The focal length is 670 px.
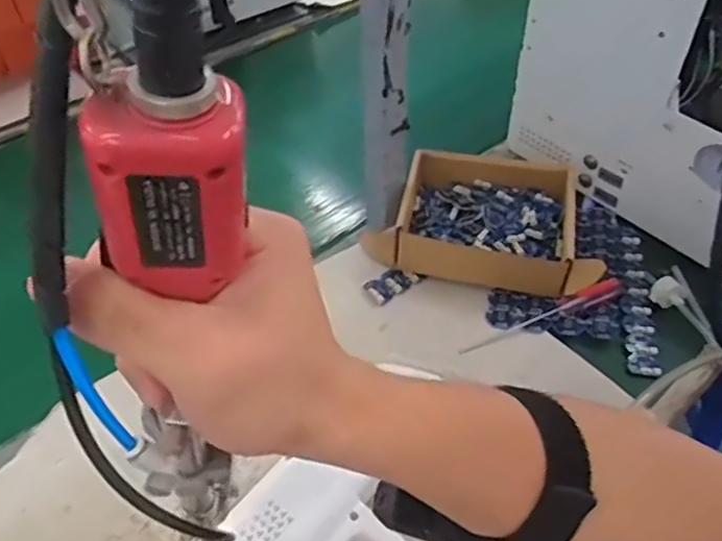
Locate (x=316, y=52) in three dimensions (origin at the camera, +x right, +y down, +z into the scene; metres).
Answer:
(-0.069, -0.347, 1.061)

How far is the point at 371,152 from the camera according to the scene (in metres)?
0.625

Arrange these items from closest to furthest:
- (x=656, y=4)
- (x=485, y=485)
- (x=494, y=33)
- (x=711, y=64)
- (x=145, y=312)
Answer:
1. (x=145, y=312)
2. (x=485, y=485)
3. (x=656, y=4)
4. (x=711, y=64)
5. (x=494, y=33)

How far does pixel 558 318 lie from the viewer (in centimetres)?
60.1

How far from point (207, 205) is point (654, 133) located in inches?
21.29

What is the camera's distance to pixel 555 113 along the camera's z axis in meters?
0.678

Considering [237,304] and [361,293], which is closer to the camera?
[237,304]

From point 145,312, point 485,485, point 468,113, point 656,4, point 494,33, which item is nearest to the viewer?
point 145,312

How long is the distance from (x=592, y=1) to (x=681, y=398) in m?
0.365

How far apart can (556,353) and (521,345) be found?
32 millimetres

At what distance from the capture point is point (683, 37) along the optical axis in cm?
53.2

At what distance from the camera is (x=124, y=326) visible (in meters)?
0.205

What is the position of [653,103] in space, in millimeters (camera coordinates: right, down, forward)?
(271, -155, 592)

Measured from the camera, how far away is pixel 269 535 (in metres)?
0.434

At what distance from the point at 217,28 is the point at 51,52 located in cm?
84.2

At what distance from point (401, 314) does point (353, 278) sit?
61mm

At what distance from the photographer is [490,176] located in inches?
27.38

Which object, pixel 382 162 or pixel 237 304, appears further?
pixel 382 162

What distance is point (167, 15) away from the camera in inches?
6.03

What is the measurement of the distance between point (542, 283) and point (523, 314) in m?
0.034

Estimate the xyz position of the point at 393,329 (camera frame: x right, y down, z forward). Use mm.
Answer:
(30, 53, 594)

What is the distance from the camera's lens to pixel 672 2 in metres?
0.523
